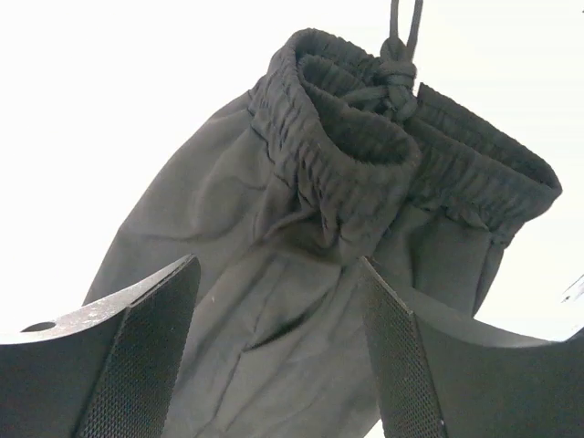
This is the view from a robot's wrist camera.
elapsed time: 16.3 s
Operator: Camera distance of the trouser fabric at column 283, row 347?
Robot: Approximately 0.244 meters
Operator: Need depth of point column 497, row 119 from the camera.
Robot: Approximately 0.193 meters
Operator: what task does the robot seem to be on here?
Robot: Handling a dark garment, maybe folding it
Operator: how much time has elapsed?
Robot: 16.3 s have elapsed.
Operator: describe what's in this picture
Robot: A dark garment with a gathered elastic waistband and a knotted drawstring lies on a bright white surface, with two gripper fingers at the bottom of the frame.
